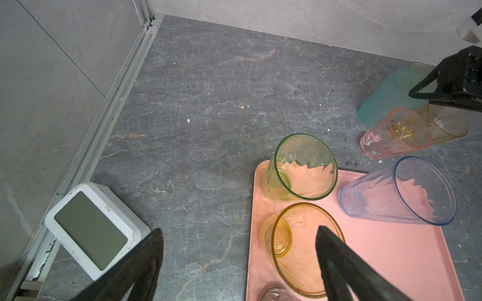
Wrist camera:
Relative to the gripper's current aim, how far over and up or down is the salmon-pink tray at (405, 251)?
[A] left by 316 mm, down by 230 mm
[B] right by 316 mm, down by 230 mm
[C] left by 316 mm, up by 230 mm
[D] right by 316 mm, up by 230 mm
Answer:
[B]
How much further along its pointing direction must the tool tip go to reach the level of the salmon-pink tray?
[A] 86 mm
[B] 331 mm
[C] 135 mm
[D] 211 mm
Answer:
[C]
